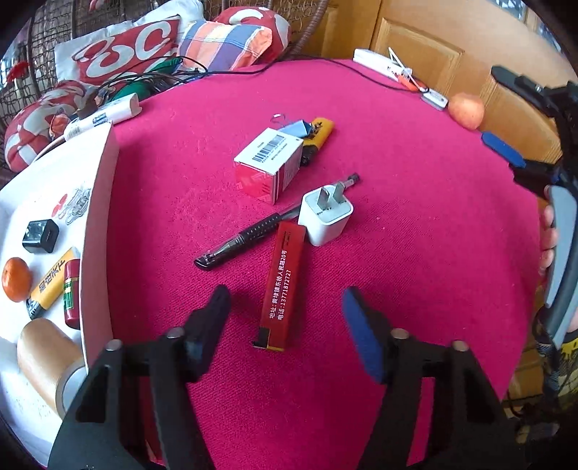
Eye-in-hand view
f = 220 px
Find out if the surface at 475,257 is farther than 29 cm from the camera no
